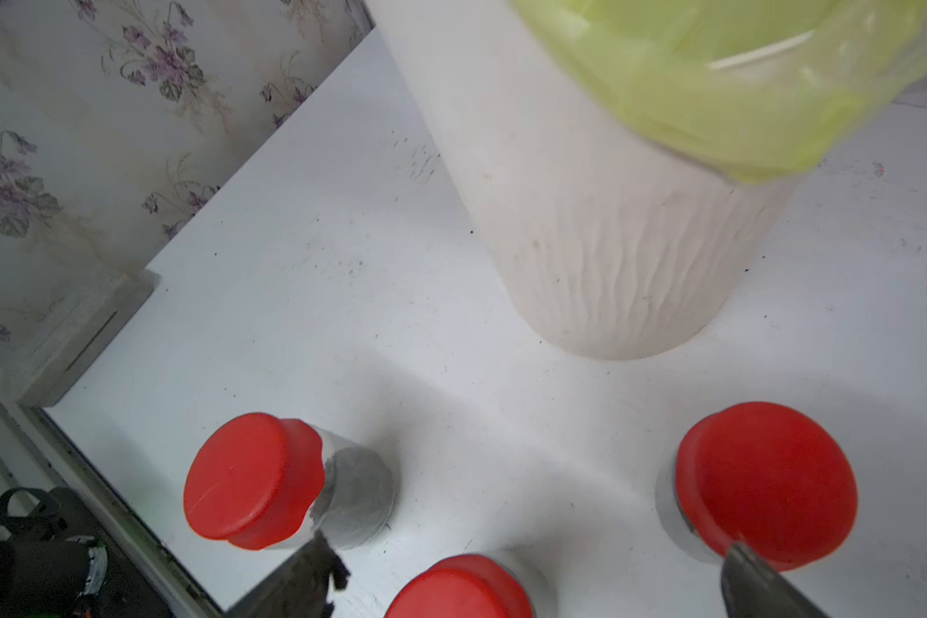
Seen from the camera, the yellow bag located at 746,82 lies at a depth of 10.1 cm.
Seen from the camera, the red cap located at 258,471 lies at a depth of 21.3 cm.
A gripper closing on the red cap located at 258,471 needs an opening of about 7.2 cm.
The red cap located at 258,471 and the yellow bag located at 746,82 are 26.6 cm apart.
